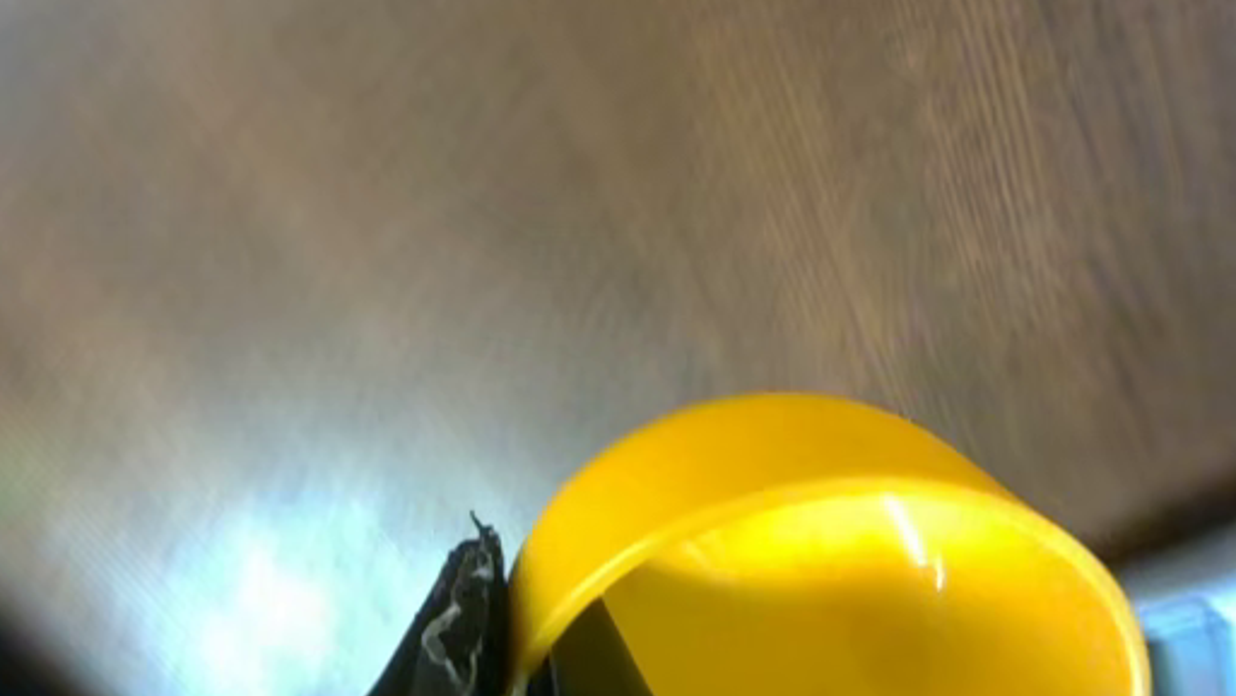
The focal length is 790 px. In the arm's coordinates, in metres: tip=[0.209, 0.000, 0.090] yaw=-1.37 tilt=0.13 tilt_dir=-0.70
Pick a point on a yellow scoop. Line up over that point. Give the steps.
Yellow scoop: pixel (813, 629)
Spot straight below the gripper: (486, 293)
Gap right in the image ≈ 0.043 m
Gap up in the image ≈ -0.017 m
Image right, in the arm's axes = (cos(yaw), sin(yaw)) = (cos(-1.37), sin(-1.37)) = (0.199, -0.980)
Image up, in the arm's axes = (-sin(yaw), cos(yaw)) = (0.980, 0.199)
Move = gap right × image right + gap up × image up = 0.043 × (0.199, -0.980) + (-0.017) × (0.980, 0.199) = (-0.008, -0.046) m
Goal = tip + move = (0.209, 0.000) + (-0.008, -0.046) = (0.201, -0.046) m
Distance to move = √((-0.008)² + (-0.046)²) = 0.047 m
Already lined up (within 0.02 m)? 0.047 ≥ 0.02, so no
